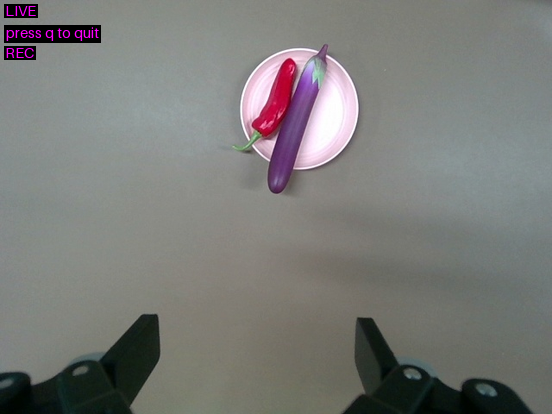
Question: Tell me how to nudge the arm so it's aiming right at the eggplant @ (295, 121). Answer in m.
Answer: 0.036 right, then 0.172 up

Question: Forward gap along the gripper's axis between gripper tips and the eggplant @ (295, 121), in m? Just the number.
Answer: 0.384

